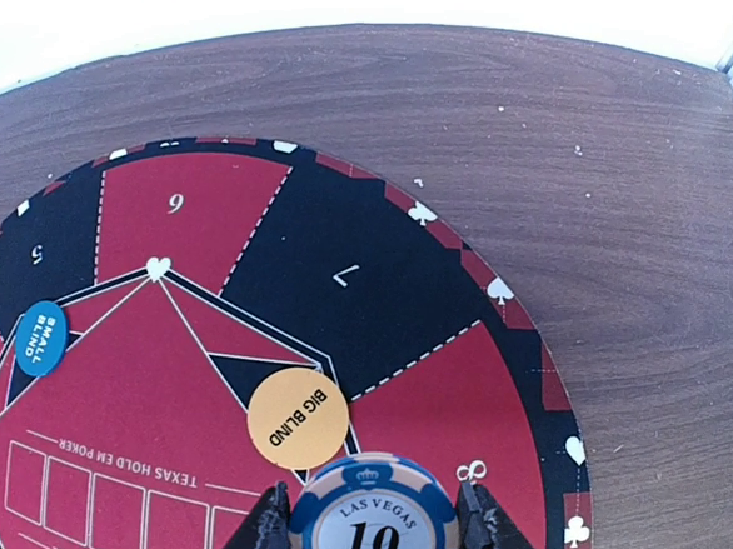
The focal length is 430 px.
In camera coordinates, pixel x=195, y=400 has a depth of 196 millimeters.
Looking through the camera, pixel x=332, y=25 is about 306 millimeters away.
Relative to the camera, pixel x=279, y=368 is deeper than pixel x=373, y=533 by 119 millimeters.
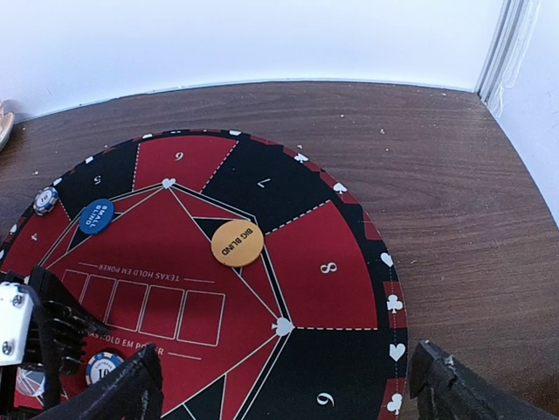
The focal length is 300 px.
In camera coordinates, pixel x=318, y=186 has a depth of 307 millimeters.
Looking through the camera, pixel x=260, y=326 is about 223 millimeters away.
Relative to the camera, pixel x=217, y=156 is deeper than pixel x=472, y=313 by 124 millimeters.
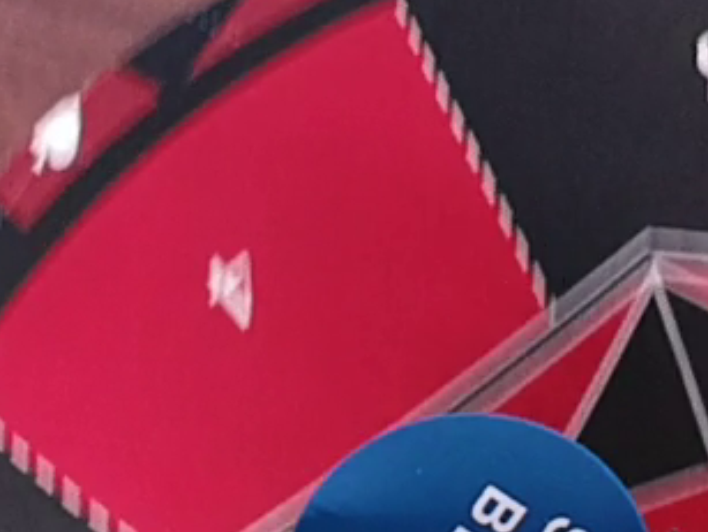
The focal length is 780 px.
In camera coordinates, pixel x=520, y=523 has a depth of 95 millimeters.
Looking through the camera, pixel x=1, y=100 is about 182 millimeters away.
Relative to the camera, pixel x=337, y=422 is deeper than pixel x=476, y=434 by 51 millimeters.
